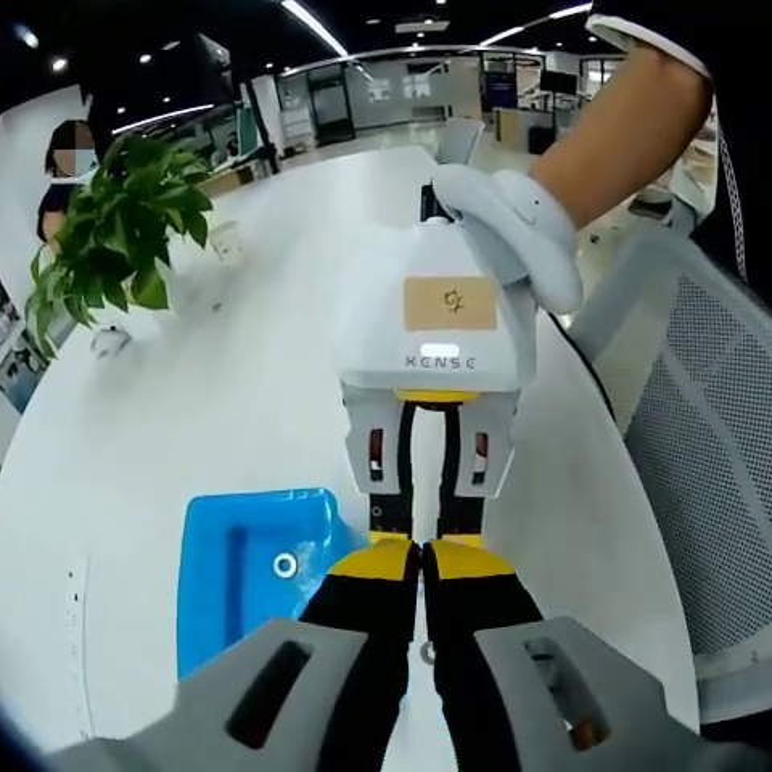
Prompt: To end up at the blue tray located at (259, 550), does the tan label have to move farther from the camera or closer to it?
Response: Farther.

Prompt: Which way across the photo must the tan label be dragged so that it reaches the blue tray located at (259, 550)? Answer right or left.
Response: Left.

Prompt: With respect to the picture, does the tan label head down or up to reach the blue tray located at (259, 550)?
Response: Down.

